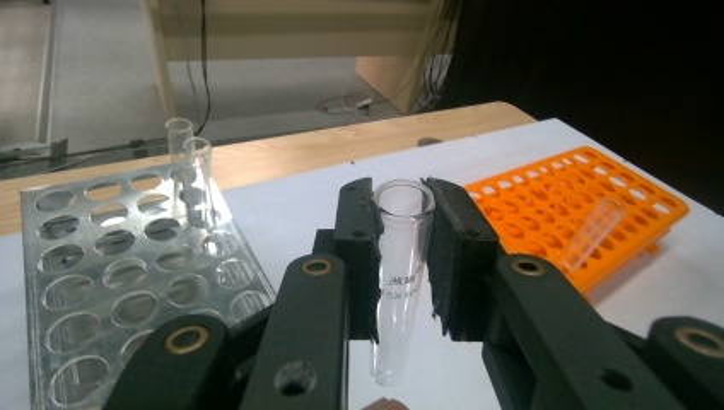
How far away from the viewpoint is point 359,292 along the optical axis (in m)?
0.083

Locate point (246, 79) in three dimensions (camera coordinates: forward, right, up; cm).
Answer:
(206.0, -64.0, 69.9)

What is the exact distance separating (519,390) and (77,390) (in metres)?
0.164

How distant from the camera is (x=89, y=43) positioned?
2117mm

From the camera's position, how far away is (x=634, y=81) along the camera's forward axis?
1.013 metres

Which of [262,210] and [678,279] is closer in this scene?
[262,210]

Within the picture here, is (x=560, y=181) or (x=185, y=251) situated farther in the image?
(x=560, y=181)

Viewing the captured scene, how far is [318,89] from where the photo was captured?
209.8cm

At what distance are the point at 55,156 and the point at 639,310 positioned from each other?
172.6 centimetres

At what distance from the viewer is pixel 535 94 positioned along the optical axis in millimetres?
1306

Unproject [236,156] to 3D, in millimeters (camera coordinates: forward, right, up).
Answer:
(426, -144, 56)

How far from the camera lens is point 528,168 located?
37.9cm

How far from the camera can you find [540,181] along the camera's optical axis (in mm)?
363

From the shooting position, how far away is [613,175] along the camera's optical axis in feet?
1.307

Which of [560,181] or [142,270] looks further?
[560,181]

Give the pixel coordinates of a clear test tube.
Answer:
(398, 282)

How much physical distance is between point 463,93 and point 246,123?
0.973 metres

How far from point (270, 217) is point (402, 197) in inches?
9.66
